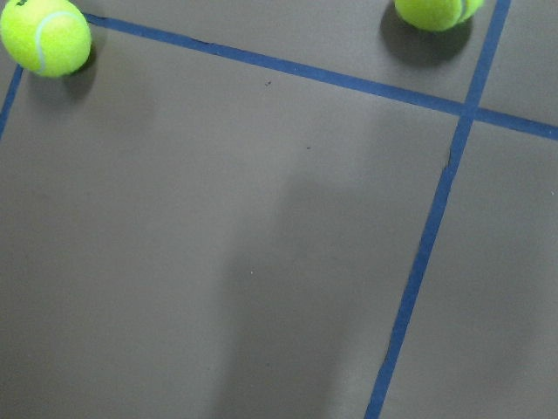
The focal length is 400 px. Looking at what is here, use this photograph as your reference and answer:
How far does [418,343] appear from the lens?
0.991ft

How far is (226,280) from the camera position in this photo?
0.333 metres

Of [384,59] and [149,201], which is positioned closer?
[384,59]

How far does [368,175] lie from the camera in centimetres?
31.8

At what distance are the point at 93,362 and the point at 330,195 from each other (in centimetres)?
25.1

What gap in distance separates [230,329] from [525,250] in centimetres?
23.2

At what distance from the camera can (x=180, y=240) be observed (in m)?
0.343

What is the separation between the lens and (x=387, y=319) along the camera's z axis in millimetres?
307

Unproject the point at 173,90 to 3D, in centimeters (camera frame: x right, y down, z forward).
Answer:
(-9.4, -10.4, 35.5)

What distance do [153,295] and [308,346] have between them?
5.40 inches

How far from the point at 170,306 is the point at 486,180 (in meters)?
0.271

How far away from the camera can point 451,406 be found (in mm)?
295

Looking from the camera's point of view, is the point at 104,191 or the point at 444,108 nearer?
the point at 444,108

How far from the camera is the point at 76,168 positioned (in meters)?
0.367

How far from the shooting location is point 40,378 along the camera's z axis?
36.0cm

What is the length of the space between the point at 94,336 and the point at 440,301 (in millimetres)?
290

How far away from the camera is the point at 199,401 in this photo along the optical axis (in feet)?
1.085

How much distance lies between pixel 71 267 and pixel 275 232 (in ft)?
0.623

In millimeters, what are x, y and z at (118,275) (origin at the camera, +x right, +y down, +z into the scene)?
(-141, 59, 352)

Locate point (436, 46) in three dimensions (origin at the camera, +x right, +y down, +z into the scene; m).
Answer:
(0.122, -0.126, 0.314)

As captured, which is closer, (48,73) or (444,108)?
(444,108)
